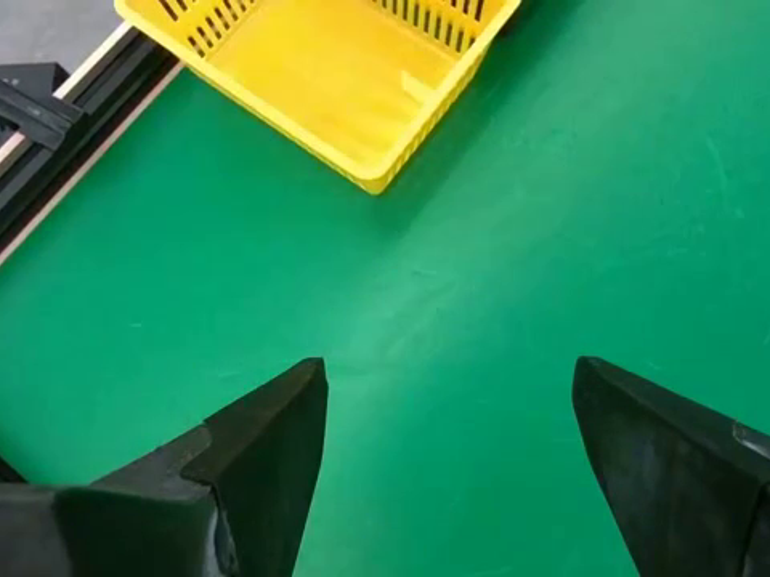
Along the gripper's axis, how far is the yellow bin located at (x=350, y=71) ahead of the jaws? Answer in a sentence.
The fingertips would draw level with the yellow bin after a forward move of 195mm.

Based on the wrist camera, what up or down move of the end effector aligns it with the yellow bin? Answer in a sentence.
In the wrist camera image, the vertical offset of the yellow bin from the gripper's pointing line is 72mm up.

